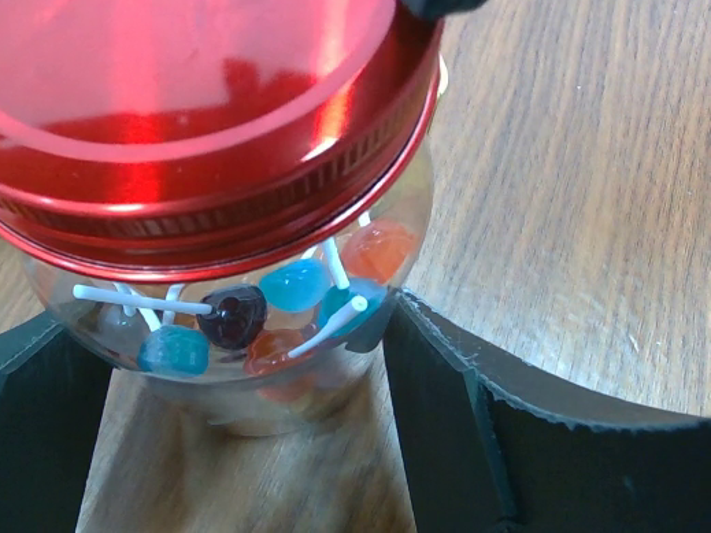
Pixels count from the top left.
How far is the red lid from where the picture was taken?
0.052 metres.
For alignment with the red lid, what lateral step should the arm take?
Left: 0.003 metres.
